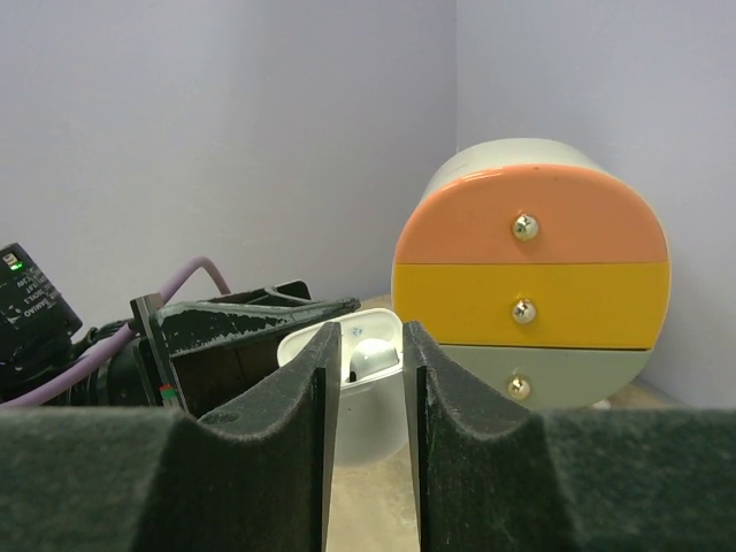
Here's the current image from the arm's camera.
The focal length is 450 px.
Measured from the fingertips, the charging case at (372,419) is 1.1 in away.
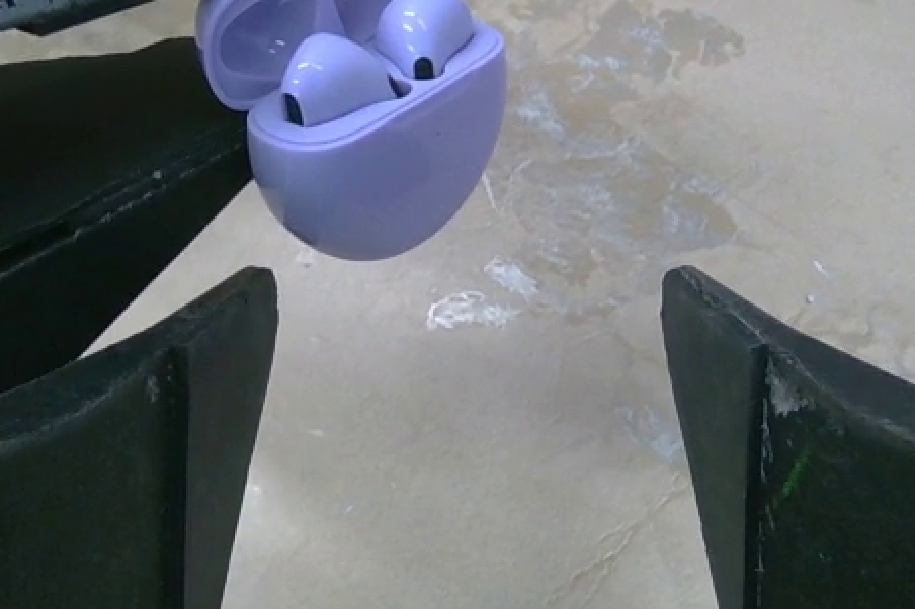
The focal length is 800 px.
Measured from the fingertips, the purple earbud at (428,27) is 2.0 in away.
